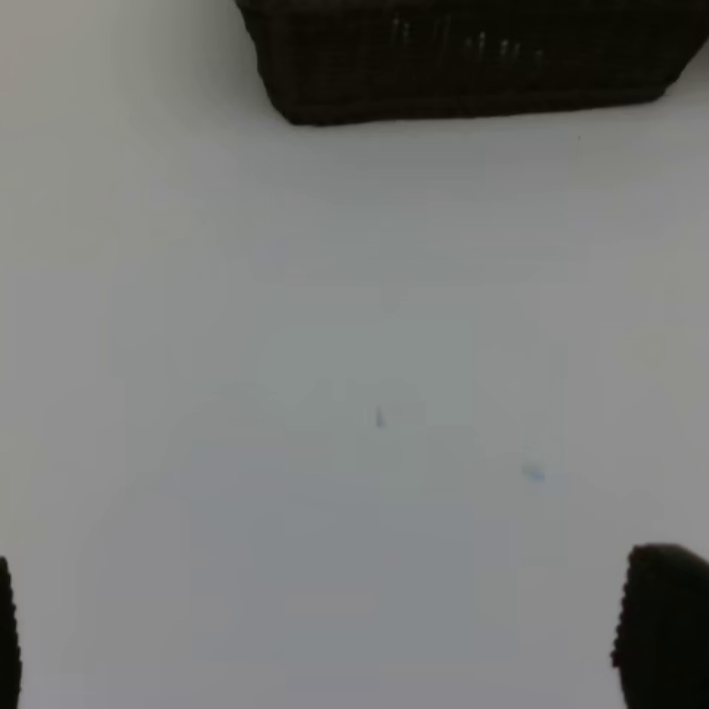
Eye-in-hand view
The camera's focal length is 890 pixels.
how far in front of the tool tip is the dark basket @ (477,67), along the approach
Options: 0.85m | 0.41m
0.41m
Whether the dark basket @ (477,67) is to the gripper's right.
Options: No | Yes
Yes
